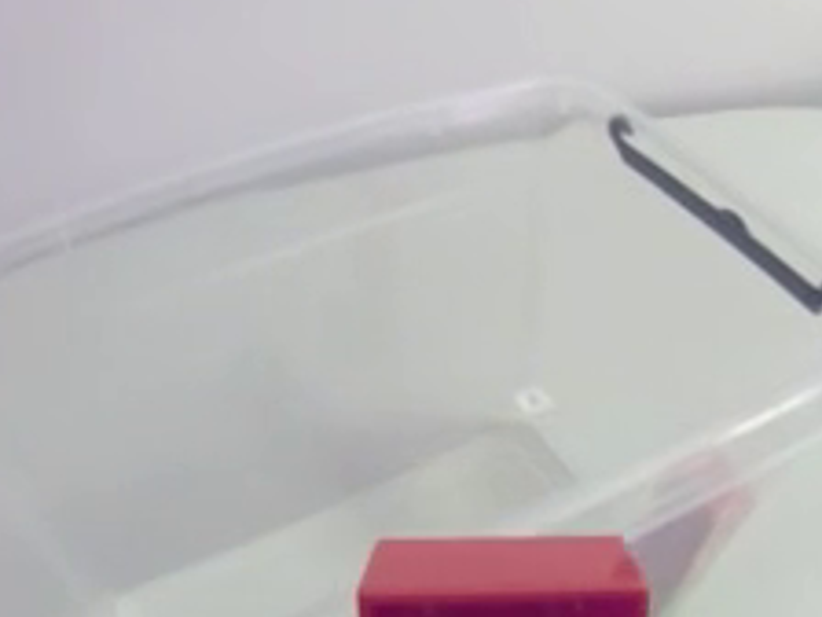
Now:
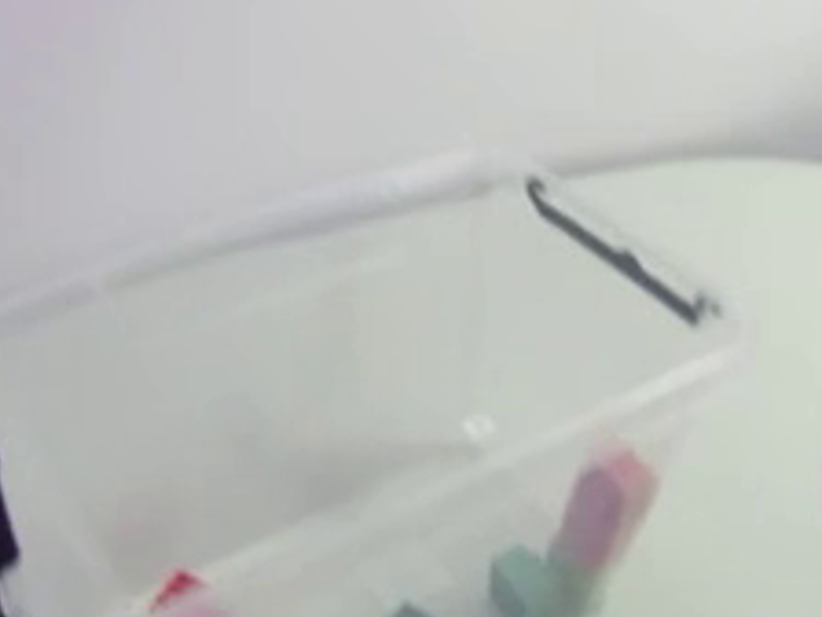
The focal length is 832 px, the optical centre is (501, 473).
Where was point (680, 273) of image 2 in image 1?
[799, 246]
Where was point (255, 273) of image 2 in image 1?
[266, 219]
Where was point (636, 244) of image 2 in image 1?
[743, 204]
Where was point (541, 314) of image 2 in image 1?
[620, 279]
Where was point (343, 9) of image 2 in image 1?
out of view
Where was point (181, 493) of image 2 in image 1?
[176, 481]
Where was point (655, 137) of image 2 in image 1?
[742, 80]
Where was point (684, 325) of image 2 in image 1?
[805, 309]
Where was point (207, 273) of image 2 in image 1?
[204, 218]
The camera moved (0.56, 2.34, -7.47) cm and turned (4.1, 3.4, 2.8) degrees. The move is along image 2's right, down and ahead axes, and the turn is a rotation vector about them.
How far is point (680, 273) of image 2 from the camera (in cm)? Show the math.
Match in image 1: (799, 246)
Lens distortion: too large to triangulate
Depth by eye ≈ 34.5 cm
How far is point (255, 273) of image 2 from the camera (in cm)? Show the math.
Match in image 1: (266, 219)
Lens distortion: too large to triangulate
Depth by eye ≈ 35.5 cm
